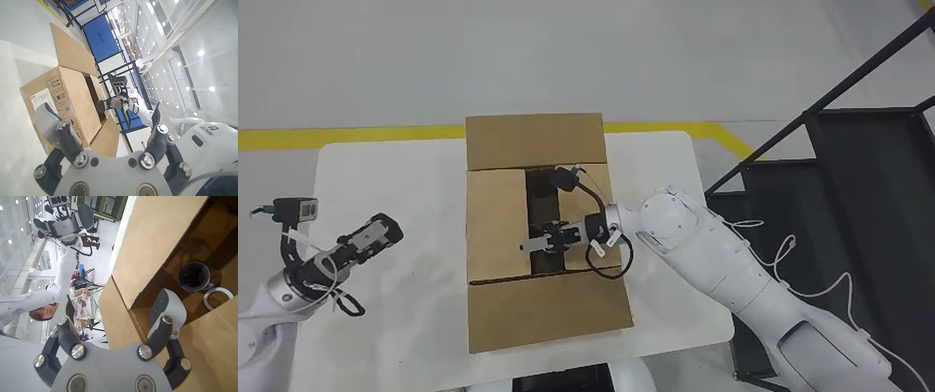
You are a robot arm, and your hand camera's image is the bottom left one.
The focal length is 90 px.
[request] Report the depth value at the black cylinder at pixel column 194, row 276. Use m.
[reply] 0.16m
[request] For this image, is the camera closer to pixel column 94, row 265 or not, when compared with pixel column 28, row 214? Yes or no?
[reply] yes
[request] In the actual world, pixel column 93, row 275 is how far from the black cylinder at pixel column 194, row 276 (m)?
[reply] 3.38m
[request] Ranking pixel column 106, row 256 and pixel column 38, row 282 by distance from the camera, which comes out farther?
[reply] pixel column 38, row 282
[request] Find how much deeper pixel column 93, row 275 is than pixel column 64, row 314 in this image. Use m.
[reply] 3.26m
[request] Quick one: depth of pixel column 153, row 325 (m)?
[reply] 0.08m
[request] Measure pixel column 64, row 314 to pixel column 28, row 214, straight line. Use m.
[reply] 7.59m
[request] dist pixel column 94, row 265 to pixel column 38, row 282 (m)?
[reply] 4.15m
